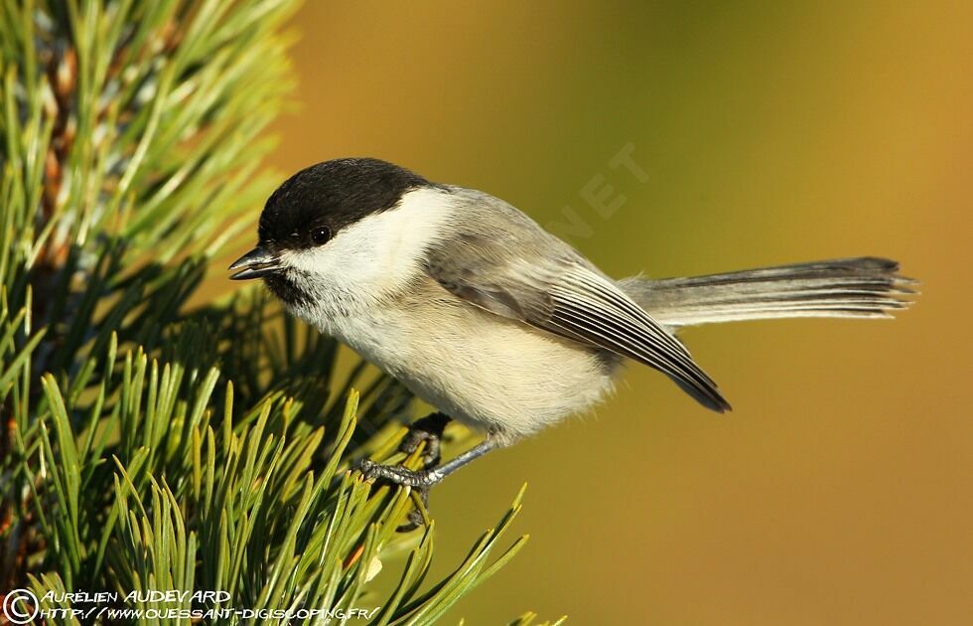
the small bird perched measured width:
0.042 metres.
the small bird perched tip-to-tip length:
0.116 metres.
